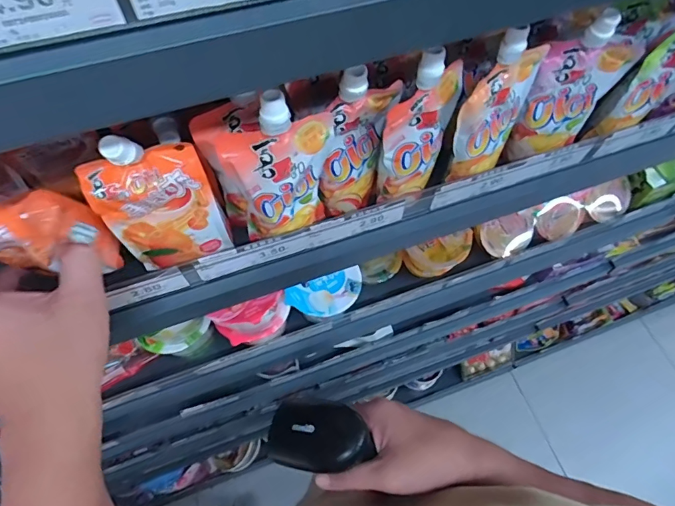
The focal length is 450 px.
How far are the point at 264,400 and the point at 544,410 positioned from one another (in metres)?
1.472

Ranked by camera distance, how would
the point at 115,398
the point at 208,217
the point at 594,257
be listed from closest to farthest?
the point at 208,217 → the point at 115,398 → the point at 594,257

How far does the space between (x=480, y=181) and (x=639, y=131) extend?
196mm

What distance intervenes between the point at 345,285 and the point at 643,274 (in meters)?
1.088

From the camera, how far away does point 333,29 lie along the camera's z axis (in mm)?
611

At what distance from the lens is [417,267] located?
65.7 centimetres

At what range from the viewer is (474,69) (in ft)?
1.411

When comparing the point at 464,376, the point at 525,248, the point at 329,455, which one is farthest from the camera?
the point at 464,376

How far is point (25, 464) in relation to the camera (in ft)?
0.978

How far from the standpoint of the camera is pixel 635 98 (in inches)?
17.27

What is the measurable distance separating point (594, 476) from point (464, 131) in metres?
2.270

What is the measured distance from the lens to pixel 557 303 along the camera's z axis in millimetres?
1186

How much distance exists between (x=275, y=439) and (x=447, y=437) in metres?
0.164

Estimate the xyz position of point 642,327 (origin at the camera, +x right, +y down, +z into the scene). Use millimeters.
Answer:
(1223, 300, 1768)

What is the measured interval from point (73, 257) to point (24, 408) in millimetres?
102

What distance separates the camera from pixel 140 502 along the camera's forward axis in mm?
1385

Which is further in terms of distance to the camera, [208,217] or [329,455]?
[329,455]

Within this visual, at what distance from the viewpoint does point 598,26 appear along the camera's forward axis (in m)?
0.345

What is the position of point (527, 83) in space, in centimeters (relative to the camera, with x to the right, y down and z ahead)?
(16.8, -14.9, 39.6)

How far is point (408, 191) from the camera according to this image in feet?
1.420

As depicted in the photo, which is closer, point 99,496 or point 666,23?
point 99,496

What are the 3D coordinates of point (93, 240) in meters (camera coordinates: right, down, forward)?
(-0.194, -0.010, 0.368)

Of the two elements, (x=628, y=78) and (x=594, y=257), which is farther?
(x=594, y=257)
